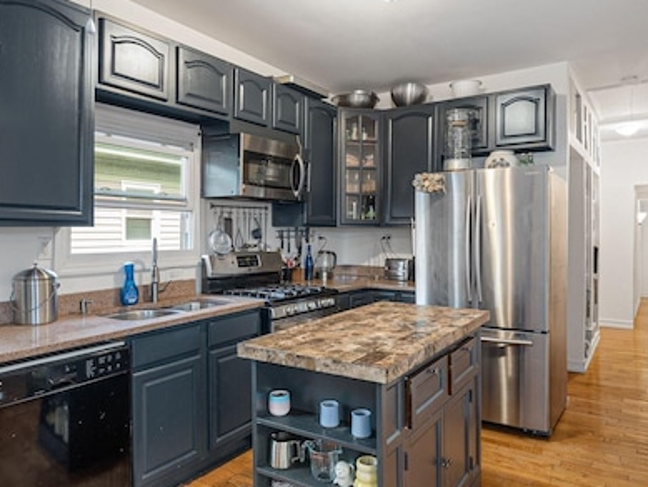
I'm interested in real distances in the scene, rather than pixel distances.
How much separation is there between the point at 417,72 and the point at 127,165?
268cm

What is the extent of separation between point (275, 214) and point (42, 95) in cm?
221

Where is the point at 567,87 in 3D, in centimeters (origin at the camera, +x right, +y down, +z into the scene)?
(204, -131, 407)

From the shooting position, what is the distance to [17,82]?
220 centimetres

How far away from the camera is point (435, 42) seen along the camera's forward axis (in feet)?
12.0

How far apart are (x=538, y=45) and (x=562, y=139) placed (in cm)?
83

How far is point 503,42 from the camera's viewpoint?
144 inches

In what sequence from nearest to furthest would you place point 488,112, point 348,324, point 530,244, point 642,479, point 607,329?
point 348,324, point 642,479, point 530,244, point 488,112, point 607,329

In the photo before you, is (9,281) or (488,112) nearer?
(9,281)

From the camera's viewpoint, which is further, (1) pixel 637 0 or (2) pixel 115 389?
(1) pixel 637 0

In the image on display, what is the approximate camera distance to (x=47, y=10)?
7.51ft

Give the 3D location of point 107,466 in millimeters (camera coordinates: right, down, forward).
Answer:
(-997, 1023, 2268)

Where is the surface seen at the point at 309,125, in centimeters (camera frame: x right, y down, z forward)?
(-13, -100, 414)

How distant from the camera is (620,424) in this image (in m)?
3.55

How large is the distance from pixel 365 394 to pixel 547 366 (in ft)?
6.60

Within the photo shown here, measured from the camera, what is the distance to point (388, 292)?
4.22 meters

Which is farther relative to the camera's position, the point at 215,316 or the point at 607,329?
the point at 607,329

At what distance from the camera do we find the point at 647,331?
6846 millimetres

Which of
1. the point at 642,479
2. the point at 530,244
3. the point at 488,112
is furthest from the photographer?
the point at 488,112

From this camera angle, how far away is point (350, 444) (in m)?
1.69

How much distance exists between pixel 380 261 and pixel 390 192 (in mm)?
805

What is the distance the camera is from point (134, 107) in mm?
3017

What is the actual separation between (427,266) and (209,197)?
67.2 inches
